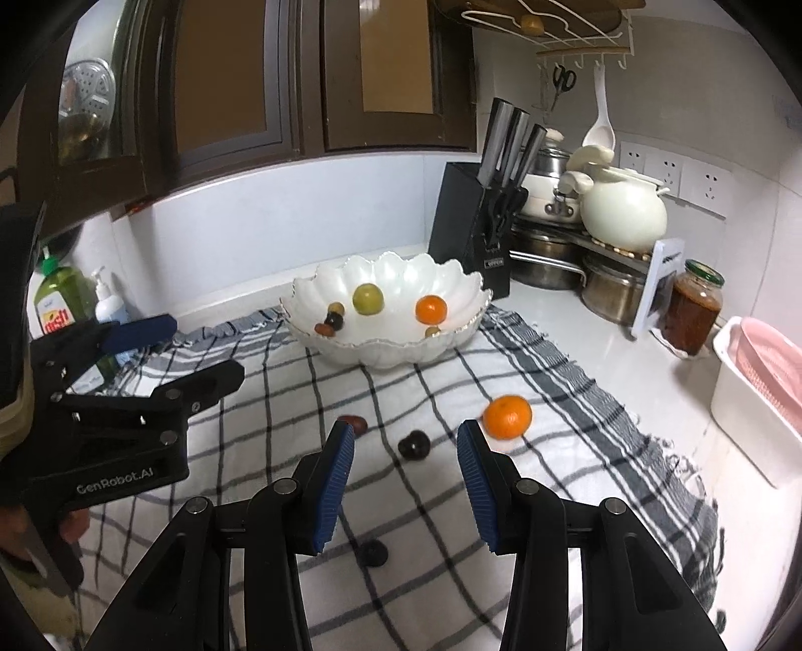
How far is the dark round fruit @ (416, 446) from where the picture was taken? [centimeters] It's about 25.6 centimeters away.
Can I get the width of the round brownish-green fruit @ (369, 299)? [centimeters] Looks like 4.8 centimeters.
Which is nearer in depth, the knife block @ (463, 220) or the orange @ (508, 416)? The orange, it seems.
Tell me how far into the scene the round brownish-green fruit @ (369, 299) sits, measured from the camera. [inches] 17.9 inches from the camera.
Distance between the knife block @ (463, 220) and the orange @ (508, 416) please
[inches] About 12.5 inches.
